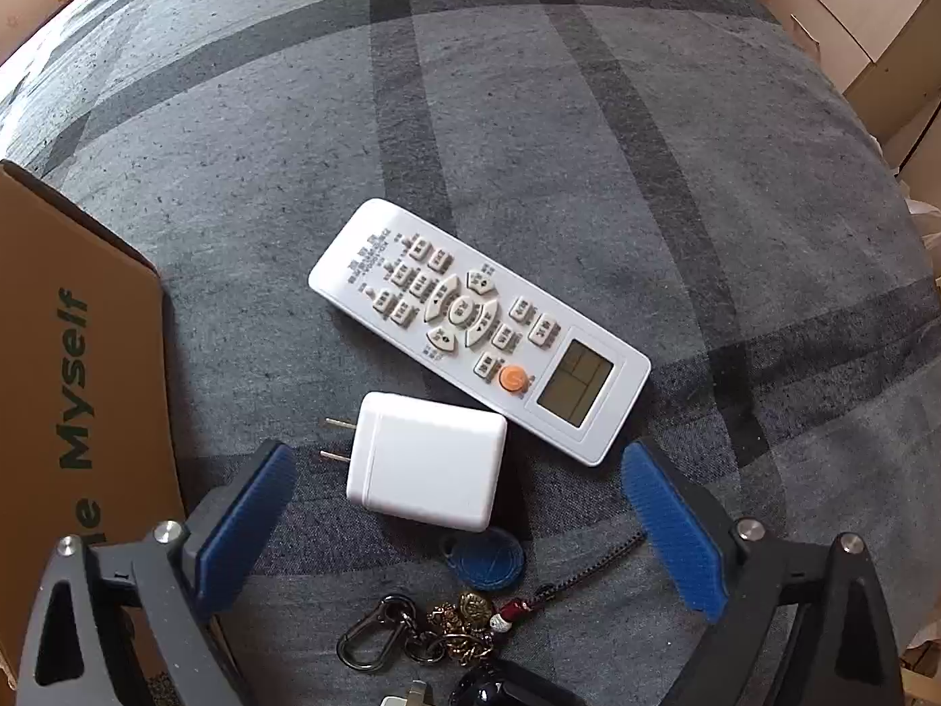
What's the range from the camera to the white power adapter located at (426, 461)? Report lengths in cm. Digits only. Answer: 13.0
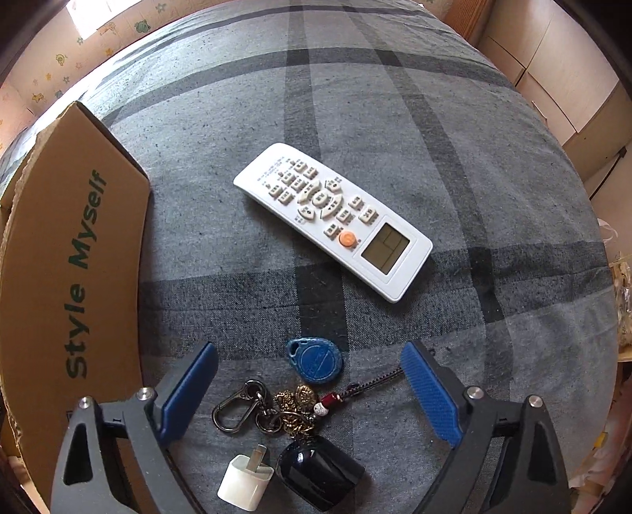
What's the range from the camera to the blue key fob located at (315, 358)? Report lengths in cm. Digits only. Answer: 13.1
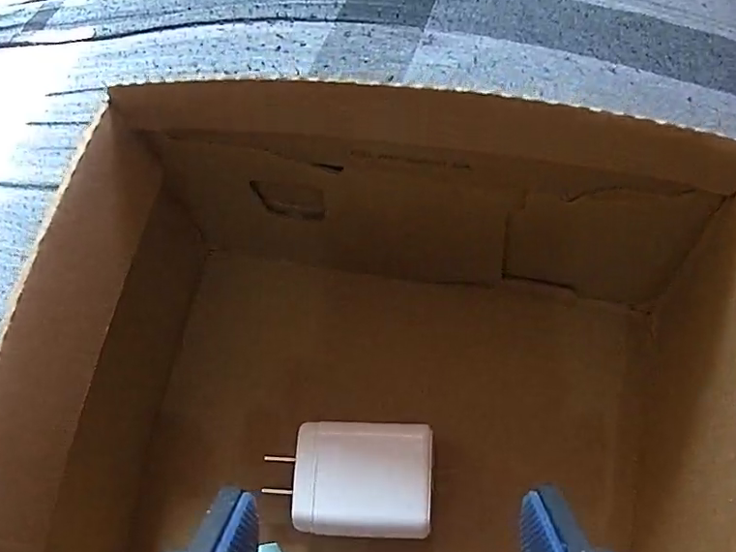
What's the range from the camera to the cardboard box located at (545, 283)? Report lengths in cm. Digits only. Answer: 24.6
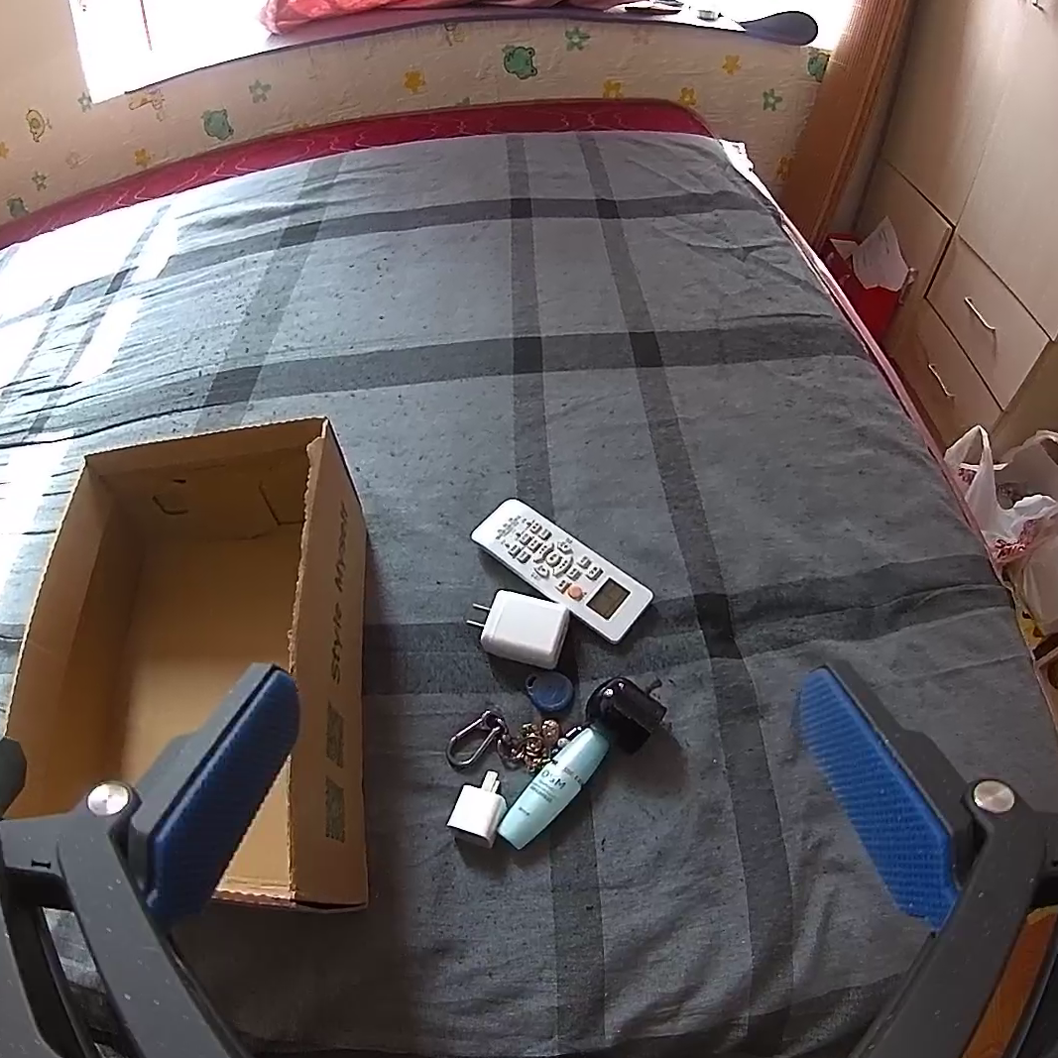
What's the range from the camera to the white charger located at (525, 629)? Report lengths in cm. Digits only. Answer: 39.2
